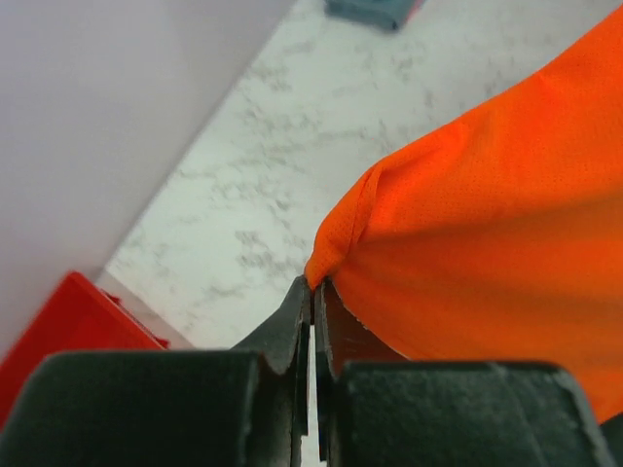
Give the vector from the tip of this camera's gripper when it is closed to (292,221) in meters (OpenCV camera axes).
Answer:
(-0.040, -0.042, 0.491)

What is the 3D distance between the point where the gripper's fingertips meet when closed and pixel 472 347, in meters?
0.101

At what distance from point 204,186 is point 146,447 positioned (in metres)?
0.739

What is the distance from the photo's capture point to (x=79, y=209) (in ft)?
2.164

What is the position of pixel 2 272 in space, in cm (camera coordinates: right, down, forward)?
(-50.2, 6.0, 60.2)

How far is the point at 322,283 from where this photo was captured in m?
0.130

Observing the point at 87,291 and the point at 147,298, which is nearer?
the point at 87,291

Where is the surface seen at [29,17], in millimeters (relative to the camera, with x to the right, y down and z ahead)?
(-380, -287, 500)

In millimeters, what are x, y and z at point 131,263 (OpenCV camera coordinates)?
(-351, 53, 720)

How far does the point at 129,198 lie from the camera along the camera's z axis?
0.730 m

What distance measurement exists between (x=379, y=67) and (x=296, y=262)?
1.289 ft

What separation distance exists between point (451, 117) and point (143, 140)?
1.789 feet

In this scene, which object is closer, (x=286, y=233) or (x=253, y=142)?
(x=286, y=233)

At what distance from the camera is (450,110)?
621 mm

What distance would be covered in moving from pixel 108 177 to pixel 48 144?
11.3cm

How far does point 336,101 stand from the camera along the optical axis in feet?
2.309

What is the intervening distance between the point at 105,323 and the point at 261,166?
1.296ft

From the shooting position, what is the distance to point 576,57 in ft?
0.534

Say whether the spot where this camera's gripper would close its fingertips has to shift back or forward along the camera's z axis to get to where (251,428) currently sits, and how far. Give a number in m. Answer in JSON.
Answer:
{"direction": "back", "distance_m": 0.114}

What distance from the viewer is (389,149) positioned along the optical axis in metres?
0.631

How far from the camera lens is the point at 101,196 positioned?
2.238ft

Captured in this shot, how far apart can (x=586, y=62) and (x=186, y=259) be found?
2.091 ft

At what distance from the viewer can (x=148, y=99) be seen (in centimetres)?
67.8

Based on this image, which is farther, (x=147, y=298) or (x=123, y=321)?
(x=147, y=298)

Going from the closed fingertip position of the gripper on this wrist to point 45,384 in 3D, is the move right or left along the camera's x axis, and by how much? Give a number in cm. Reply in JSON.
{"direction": "left", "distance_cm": 2.2}

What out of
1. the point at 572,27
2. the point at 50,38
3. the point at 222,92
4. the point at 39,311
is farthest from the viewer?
the point at 222,92

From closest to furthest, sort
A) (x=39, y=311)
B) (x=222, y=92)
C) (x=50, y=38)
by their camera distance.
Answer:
(x=50, y=38) → (x=39, y=311) → (x=222, y=92)
